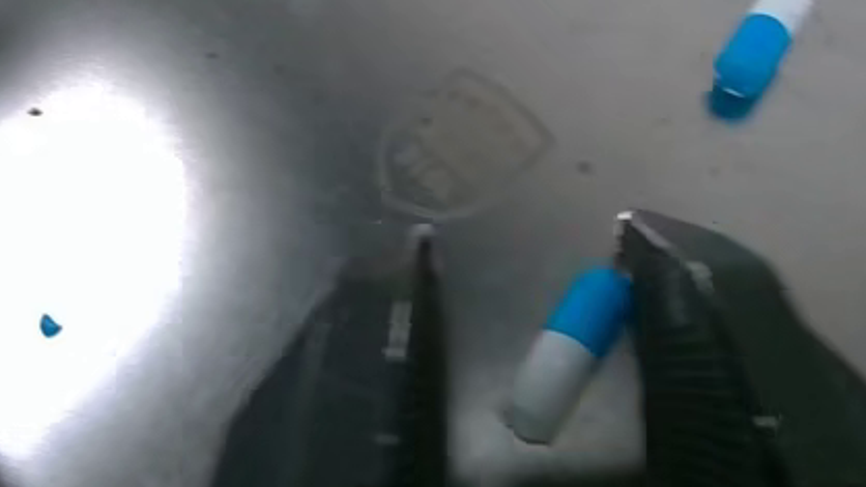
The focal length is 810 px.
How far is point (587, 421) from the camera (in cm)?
9.5
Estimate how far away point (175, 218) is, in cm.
11.1
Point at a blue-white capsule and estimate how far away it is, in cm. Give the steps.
Location: (587, 320)
Edge pixels: (515, 435), (619, 272)
Apparent size = √((619 − 515)² + (435 − 272)²) = 193 px
Actual size ≈ 2.3 cm
Distance from the camera = focal length × actual size / apparent size = 810 × 2.3 / 193 = 9.7 cm
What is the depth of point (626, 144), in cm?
11.2
